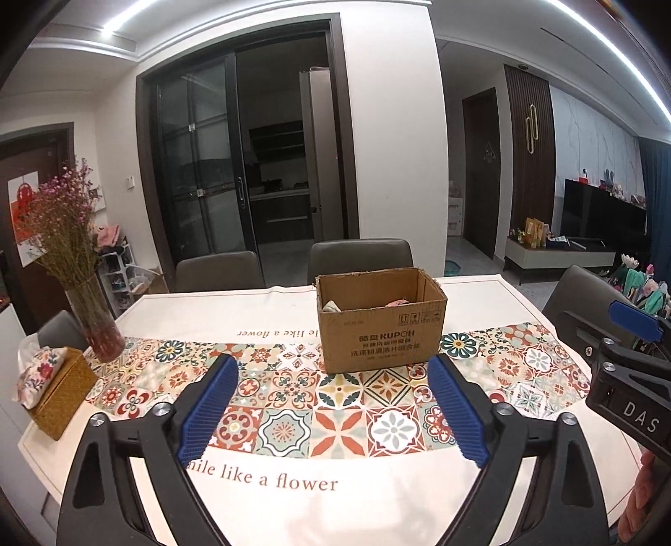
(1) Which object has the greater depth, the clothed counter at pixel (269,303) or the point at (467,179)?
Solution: The point at (467,179) is more distant.
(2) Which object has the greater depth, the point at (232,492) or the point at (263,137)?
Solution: The point at (263,137) is more distant.
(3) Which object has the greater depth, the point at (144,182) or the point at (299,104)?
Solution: The point at (299,104) is more distant.
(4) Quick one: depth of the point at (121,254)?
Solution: It's roughly 1.53 m from the lens.
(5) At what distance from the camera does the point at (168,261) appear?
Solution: It's roughly 1.81 m from the lens.
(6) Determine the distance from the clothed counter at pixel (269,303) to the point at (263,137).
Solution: Roughly 3.30 m in a straight line.
